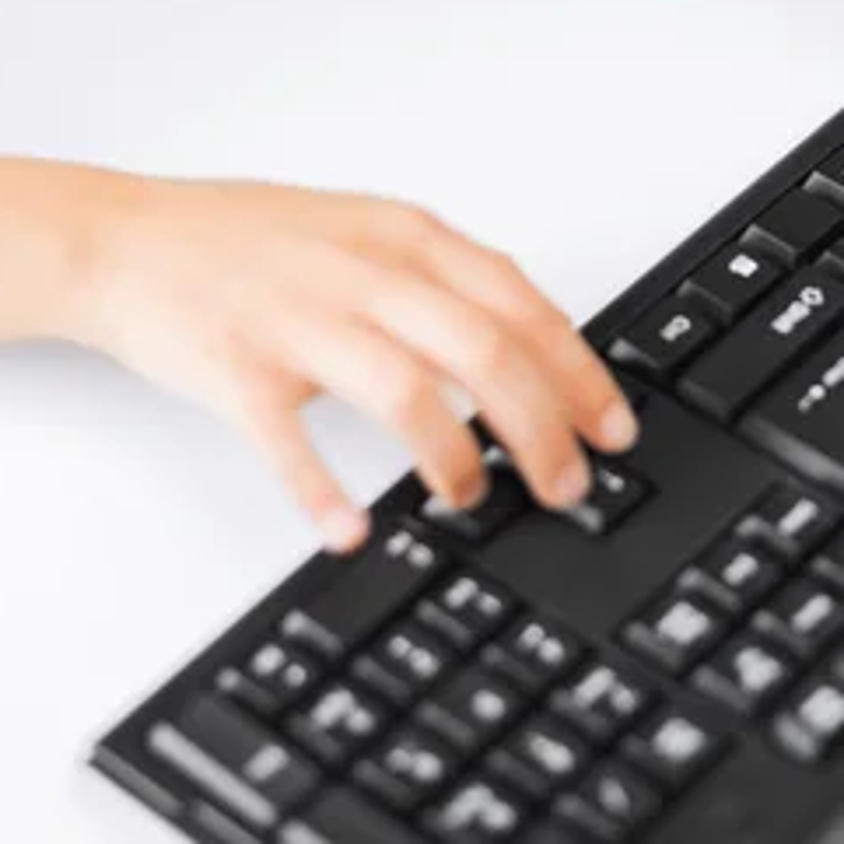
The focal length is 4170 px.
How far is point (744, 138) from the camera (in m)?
1.175
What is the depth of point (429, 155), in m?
1.162
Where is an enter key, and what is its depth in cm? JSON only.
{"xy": [838, 418], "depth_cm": 104.6}
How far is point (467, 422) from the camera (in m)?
1.059
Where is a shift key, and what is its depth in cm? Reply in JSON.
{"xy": [768, 341], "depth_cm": 107.1}
